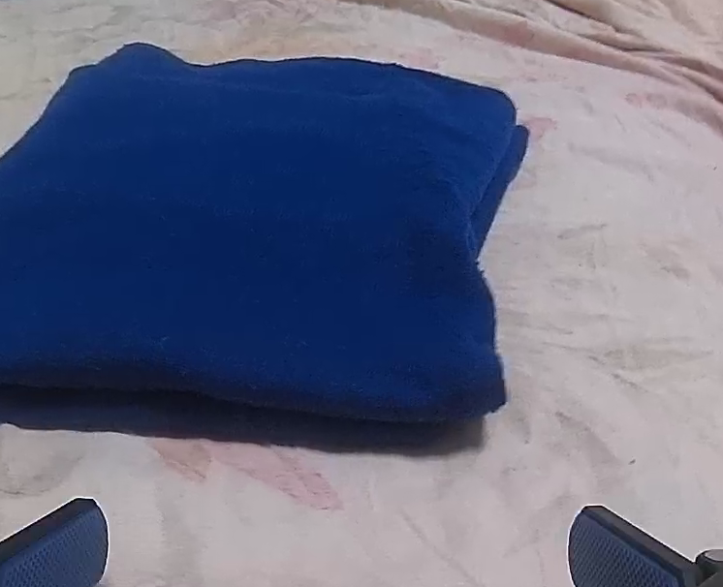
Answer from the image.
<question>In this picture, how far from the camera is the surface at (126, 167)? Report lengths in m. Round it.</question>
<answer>It's roughly 0.28 meters from the lens.</answer>
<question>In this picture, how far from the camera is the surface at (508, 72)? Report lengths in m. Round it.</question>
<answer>It's roughly 0.47 meters from the lens.</answer>
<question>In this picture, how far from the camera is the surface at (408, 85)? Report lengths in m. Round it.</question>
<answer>It's roughly 0.37 meters from the lens.</answer>
